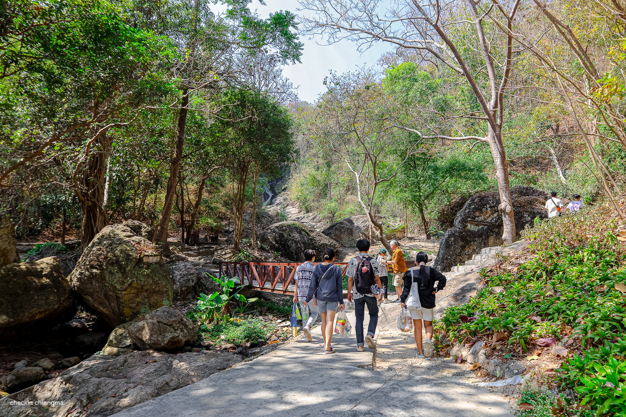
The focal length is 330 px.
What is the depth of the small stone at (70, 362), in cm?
666.8
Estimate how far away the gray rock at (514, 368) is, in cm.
324.0
